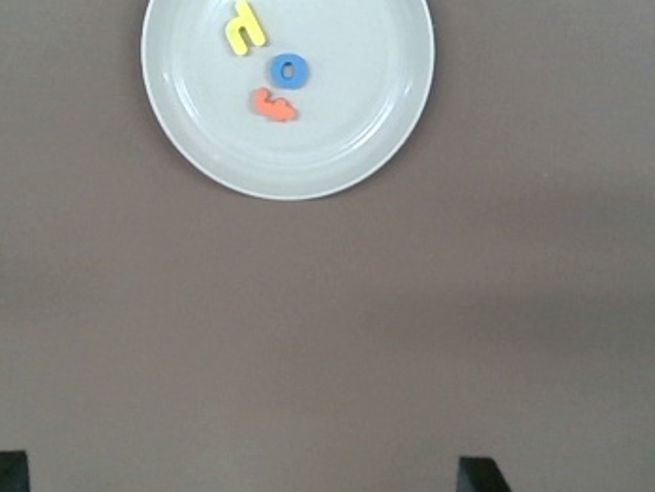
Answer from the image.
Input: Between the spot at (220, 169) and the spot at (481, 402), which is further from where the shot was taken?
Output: The spot at (481, 402), I'd say.
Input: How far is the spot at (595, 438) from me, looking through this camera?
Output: Around 611 mm.
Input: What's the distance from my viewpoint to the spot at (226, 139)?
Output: Close to 516 mm.
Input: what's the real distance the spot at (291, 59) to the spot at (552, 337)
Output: About 295 mm, straight-line.
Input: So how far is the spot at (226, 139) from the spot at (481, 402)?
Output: Straight line: 293 mm.
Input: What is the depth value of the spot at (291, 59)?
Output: Its depth is about 502 mm.
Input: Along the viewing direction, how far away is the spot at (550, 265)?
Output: About 562 mm from the camera.
